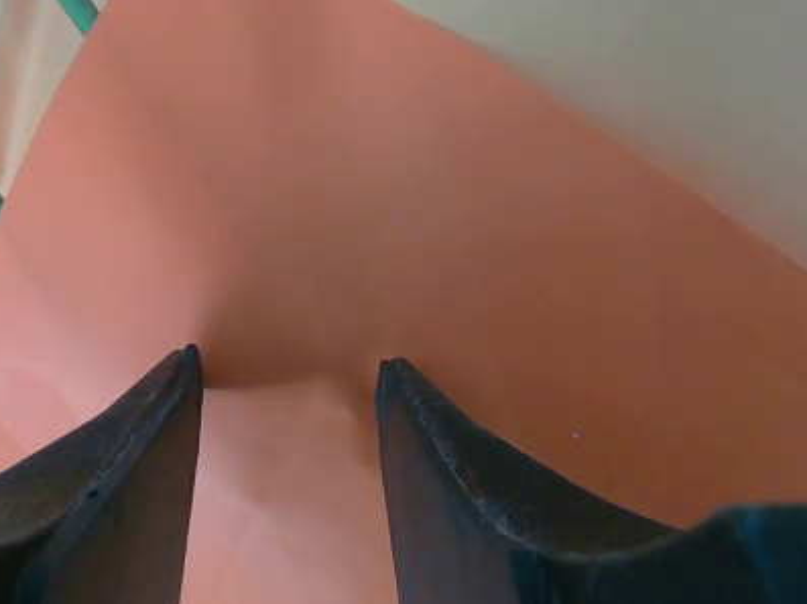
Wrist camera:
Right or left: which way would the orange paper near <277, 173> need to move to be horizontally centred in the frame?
right
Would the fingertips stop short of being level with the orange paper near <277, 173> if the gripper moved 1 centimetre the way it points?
yes
